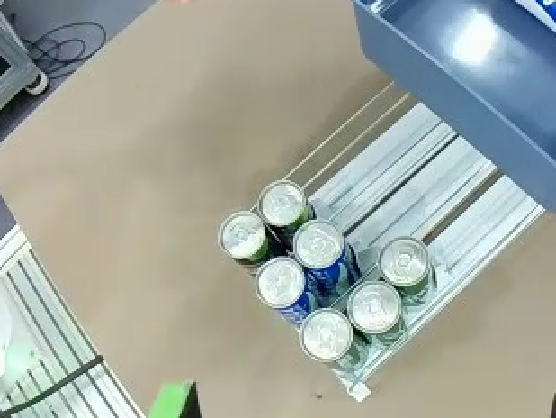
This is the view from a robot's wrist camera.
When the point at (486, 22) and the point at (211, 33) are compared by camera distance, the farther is the point at (211, 33).
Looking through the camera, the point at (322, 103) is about 859 mm away.
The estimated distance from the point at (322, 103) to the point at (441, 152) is 176 mm.
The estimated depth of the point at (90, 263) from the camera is 869 mm.
